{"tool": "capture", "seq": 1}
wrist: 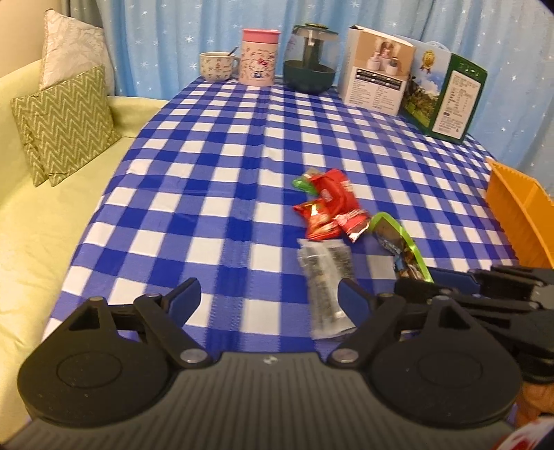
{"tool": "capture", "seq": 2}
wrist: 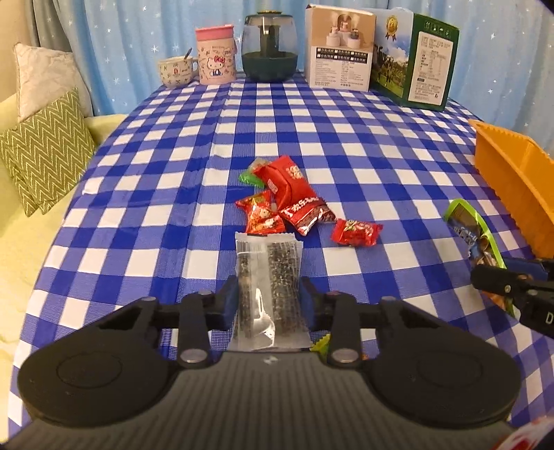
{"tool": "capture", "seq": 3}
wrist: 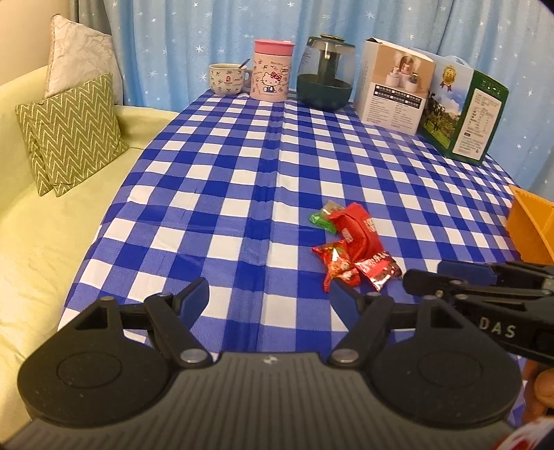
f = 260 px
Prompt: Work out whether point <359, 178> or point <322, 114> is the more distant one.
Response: Point <322, 114> is the more distant one.

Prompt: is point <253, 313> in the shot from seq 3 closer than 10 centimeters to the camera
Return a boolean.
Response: False

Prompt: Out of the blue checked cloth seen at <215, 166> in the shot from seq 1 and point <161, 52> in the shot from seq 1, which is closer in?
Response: The closer one is the blue checked cloth seen at <215, 166> in the shot from seq 1.

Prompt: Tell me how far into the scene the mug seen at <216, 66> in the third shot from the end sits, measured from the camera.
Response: It's roughly 50.9 centimeters from the lens.

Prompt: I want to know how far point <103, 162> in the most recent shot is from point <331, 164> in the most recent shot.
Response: Looks like 90.7 centimeters.

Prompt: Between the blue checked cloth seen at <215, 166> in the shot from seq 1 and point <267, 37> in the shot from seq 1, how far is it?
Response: I get 37.9 centimeters.

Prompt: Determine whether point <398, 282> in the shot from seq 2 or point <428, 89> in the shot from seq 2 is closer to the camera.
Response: Point <398, 282> in the shot from seq 2 is closer to the camera.

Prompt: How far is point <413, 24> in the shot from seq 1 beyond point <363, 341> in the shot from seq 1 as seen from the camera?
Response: That's about 45.5 centimeters.

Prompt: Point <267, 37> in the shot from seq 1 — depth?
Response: I'd estimate 46.5 centimeters.

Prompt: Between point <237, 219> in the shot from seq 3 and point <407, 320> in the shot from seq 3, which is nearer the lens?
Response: The closer one is point <407, 320> in the shot from seq 3.

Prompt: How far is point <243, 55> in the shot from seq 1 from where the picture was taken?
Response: The depth is 50.1 centimeters.

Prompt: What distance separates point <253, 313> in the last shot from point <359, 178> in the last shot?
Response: It comes to 23.1 centimeters.

